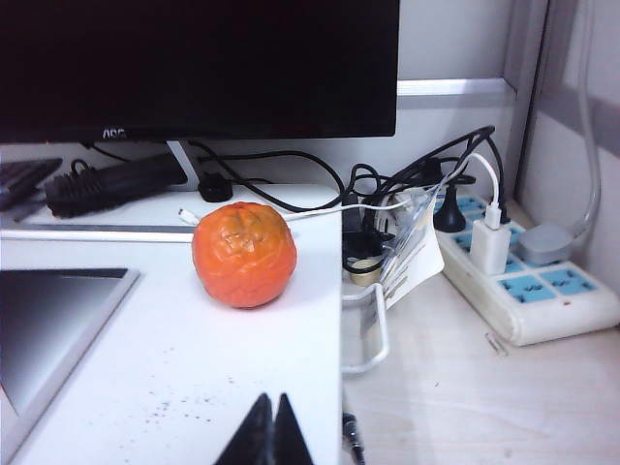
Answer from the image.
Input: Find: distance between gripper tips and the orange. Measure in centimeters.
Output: Approximately 19.8 centimetres
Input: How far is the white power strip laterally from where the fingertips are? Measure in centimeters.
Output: Right 17.4 centimetres
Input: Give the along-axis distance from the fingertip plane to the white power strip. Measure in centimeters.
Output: Approximately 24.3 centimetres
